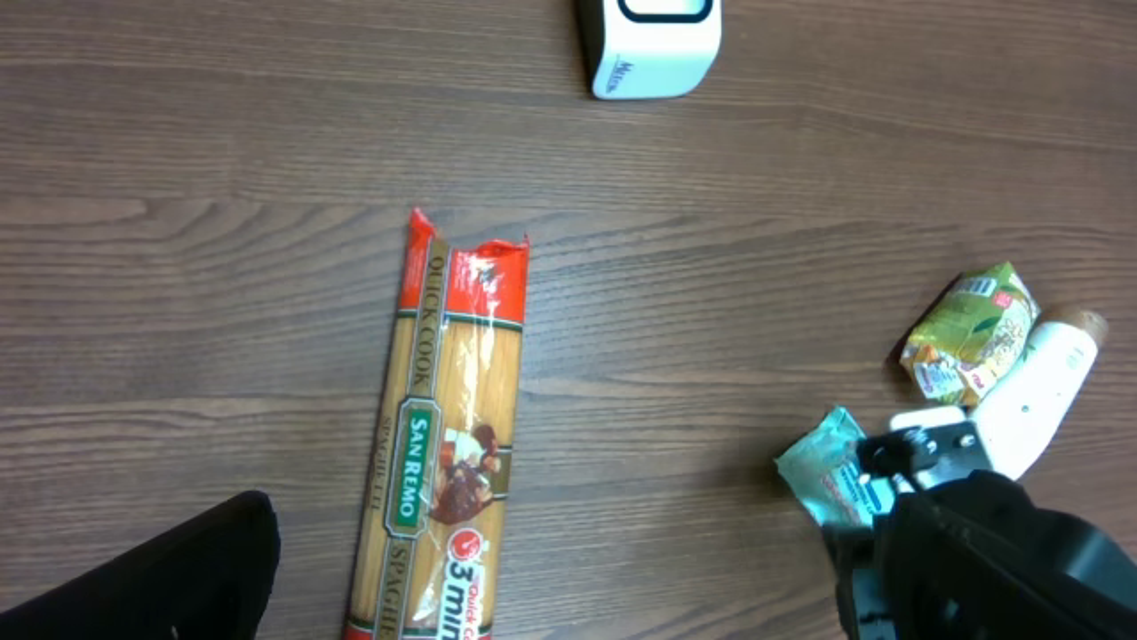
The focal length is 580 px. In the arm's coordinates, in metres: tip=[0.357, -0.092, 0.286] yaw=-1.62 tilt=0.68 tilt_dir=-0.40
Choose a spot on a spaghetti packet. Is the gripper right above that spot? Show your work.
Spaghetti packet: pixel (423, 584)
Where the gripper would land: (450, 453)
Error right in the picture ≈ -0.011 m
Error up in the picture ≈ -0.072 m
Picture right, in the arm's axes = (cos(yaw), sin(yaw)) = (cos(-1.62), sin(-1.62)) = (-0.049, -0.999)
Picture up, in the arm's axes = (-sin(yaw), cos(yaw)) = (0.999, -0.049)
Move = error right · picture right + error up · picture up = -0.011 · (-0.049, -0.999) + (-0.072) · (0.999, -0.049) = (-0.071, 0.015) m
New position = tip + move = (0.357, -0.092) + (-0.071, 0.015) = (0.286, -0.077) m
Length of the move = √((-0.071)² + 0.015²) = 0.073 m
Lined up (within 0.02 m)? 0.073 ≥ 0.02, so no
